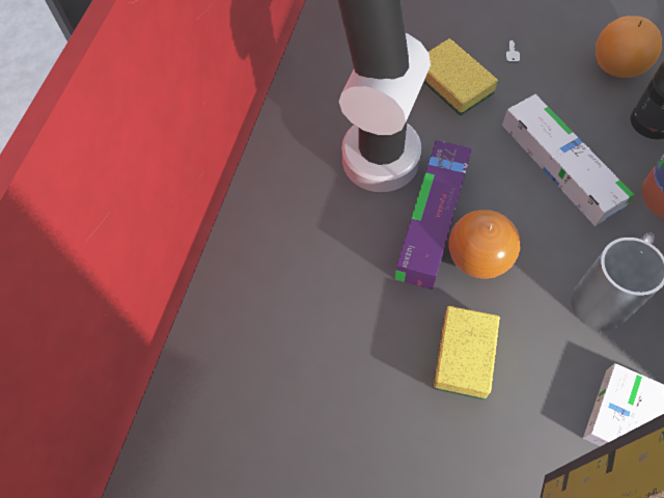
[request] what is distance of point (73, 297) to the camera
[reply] Around 0.576 m.
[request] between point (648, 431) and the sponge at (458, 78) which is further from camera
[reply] I think the sponge at (458, 78).
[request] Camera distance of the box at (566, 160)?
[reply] That's 0.818 m.
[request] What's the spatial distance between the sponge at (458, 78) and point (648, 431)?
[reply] I'd say 0.623 m.
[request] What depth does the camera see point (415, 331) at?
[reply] Roughly 0.762 m from the viewpoint.
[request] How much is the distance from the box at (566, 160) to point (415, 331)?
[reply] ~0.289 m
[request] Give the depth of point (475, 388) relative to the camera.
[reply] Looks like 0.697 m.
